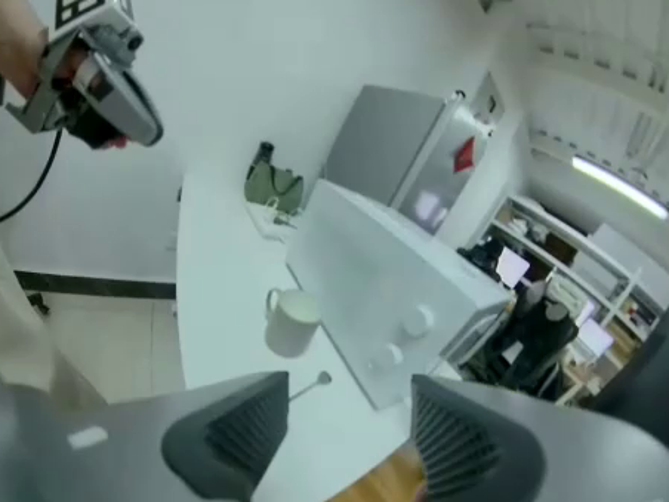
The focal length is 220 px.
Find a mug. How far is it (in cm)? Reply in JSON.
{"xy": [293, 319], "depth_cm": 32.9}
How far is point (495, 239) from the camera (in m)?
1.936
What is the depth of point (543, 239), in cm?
318.3
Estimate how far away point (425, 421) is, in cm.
9.5
